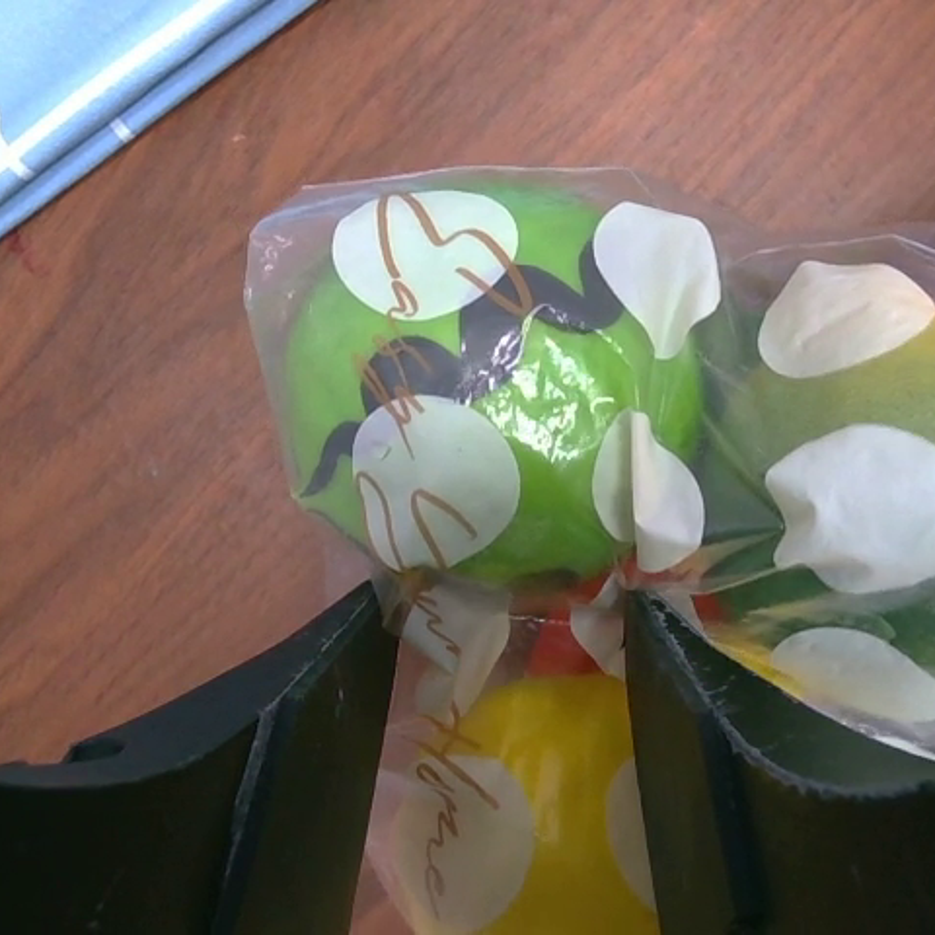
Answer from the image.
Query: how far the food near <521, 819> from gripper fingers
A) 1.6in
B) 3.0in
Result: A)
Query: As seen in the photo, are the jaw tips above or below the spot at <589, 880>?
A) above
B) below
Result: A)
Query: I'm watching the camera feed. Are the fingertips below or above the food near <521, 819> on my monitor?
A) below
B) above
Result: B)
